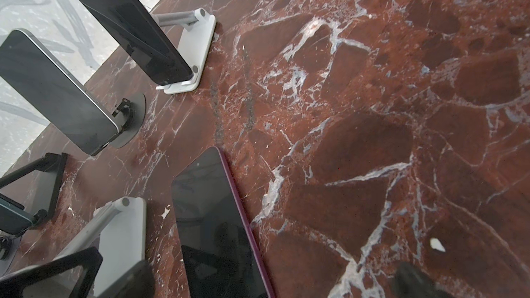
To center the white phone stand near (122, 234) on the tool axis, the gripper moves 16 cm left and 13 cm down.
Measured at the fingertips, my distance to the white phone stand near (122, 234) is 24 cm.
